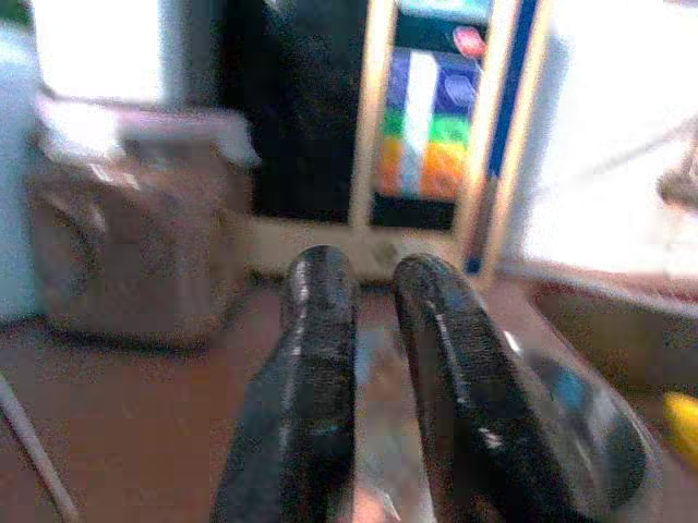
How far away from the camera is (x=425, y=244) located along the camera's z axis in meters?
0.353

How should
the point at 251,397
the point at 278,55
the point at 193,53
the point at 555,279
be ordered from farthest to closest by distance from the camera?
the point at 555,279, the point at 278,55, the point at 193,53, the point at 251,397

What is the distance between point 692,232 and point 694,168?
3.73 inches

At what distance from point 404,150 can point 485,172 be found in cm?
6.7

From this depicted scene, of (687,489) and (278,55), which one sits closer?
(687,489)

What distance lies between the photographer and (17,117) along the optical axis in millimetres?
244

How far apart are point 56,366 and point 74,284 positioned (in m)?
0.046

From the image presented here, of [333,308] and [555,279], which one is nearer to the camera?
[333,308]

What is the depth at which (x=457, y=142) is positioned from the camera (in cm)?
32.8

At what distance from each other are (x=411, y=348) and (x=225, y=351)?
21.7 cm

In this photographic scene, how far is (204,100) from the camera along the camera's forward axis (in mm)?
279

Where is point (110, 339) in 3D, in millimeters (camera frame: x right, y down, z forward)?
(-146, 49, 268)

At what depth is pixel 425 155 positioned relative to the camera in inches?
12.95

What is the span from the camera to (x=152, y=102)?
0.786ft

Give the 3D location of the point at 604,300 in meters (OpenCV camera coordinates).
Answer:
(0.265, 0.042, 0.451)

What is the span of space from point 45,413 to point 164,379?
0.055 meters

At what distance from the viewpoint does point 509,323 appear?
36.2 cm

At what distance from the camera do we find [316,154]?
32.5 cm

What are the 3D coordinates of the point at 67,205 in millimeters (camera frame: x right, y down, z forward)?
(-150, -29, 231)

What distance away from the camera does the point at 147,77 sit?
23.5cm

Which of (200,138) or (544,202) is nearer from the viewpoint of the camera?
(200,138)

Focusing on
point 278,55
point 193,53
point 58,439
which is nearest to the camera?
point 58,439

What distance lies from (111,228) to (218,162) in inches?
2.66
